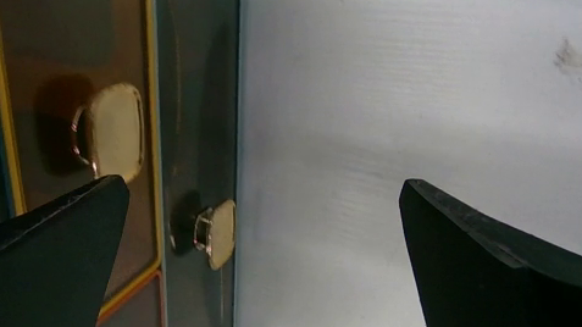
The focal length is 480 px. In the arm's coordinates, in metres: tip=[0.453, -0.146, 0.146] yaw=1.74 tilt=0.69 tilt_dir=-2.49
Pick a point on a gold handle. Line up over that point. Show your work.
Gold handle: pixel (215, 233)
Going straight down, the gripper lands at: (353, 106)
Error right in the image: about -0.064 m
Error up in the image: about -0.068 m
Image right, in the arm's axes = (cos(yaw), sin(yaw)) = (cos(1.74), sin(1.74)) = (-0.168, 0.986)
Image up, in the arm's axes = (-sin(yaw), cos(yaw)) = (-0.986, -0.168)
Move = error right * image right + error up * image up = -0.064 * (-0.168, 0.986) + (-0.068) * (-0.986, -0.168) = (0.078, -0.052) m
Goal = tip + move = (0.453, -0.146) + (0.078, -0.052) = (0.531, -0.198) m
Distance to move = sqrt(0.078^2 + (-0.052)^2) = 0.094 m
Lined up already (within 0.02 m)? 0.094 >= 0.02, so no
